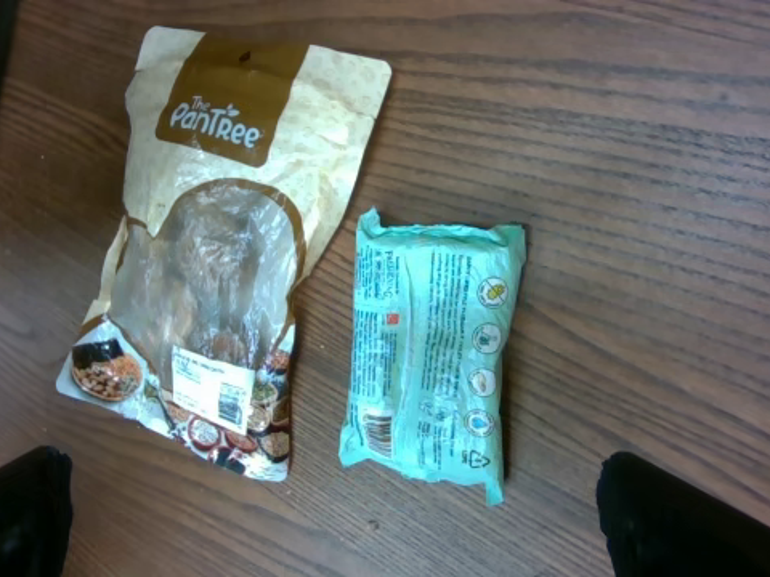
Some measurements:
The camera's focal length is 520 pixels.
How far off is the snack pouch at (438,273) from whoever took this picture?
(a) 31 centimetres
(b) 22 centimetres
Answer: (b)
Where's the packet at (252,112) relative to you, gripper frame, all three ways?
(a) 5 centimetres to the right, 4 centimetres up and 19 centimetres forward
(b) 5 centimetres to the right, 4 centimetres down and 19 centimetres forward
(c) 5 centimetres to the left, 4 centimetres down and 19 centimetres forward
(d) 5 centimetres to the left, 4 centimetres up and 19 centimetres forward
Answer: (d)
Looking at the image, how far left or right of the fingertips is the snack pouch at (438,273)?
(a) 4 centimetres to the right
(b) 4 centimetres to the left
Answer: (a)
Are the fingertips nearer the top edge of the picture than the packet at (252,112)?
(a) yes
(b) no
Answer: (b)
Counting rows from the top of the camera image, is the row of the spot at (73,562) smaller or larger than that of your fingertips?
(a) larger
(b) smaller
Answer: (a)
